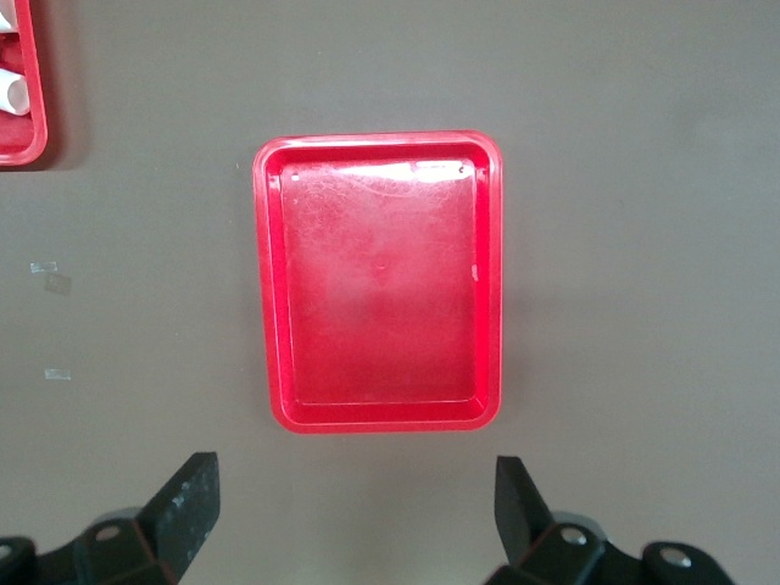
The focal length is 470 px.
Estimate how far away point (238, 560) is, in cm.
61.3
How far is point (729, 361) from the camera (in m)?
0.557
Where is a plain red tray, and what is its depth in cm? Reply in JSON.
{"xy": [380, 224], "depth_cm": 53.8}
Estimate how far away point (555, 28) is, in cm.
50.1
